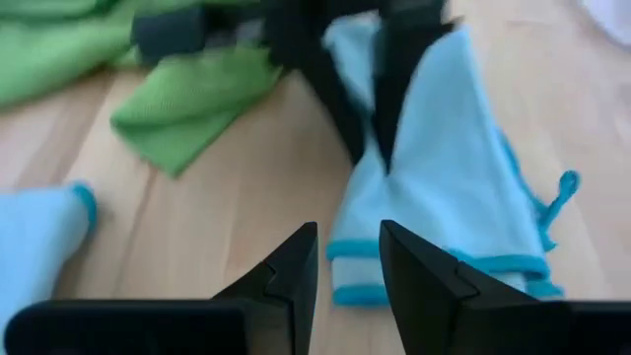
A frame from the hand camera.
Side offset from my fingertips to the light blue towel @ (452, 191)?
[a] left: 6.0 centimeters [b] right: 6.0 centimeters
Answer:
b
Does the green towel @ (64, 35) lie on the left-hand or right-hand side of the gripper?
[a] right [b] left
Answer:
b
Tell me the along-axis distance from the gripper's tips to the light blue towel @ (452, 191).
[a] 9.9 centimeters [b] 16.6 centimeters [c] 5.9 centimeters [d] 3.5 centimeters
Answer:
c
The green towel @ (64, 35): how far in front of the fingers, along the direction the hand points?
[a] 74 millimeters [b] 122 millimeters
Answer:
b
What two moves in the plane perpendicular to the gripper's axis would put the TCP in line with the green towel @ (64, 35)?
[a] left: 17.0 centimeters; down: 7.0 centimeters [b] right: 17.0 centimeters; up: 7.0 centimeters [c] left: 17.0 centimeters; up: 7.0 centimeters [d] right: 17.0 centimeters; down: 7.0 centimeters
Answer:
c
